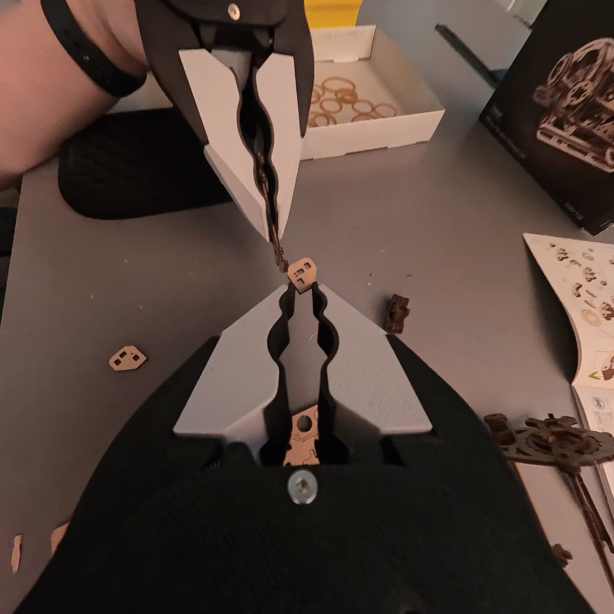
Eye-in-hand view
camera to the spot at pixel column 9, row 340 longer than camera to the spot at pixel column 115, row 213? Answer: no
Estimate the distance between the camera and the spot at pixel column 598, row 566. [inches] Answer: 6.2 inches
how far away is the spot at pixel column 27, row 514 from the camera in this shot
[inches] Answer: 5.7 inches
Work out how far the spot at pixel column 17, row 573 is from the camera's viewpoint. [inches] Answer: 5.3 inches
